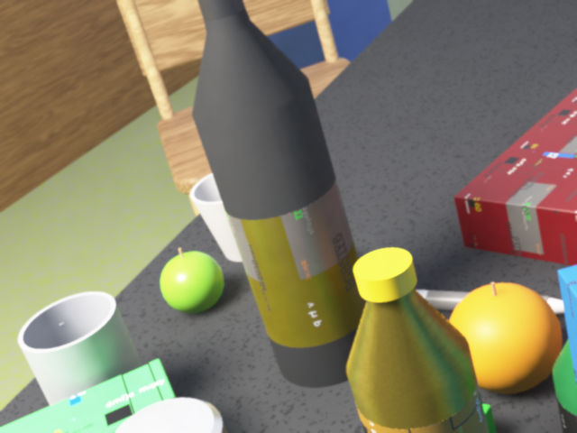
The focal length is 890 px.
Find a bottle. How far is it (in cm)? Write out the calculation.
Location: (409, 356)
Edge pixels: (348, 360), (462, 334)
Size in the image = sqrt((462 - 348)**2 + (360 - 334)**2) = 117 px
Physical size ~ 6.2 cm
Depth = focal length * physical size / size in the image = 890 * 6.2 / 117 = 47.2 cm
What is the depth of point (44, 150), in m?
3.183
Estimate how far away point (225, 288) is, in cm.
88.8
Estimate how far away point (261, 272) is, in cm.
66.9
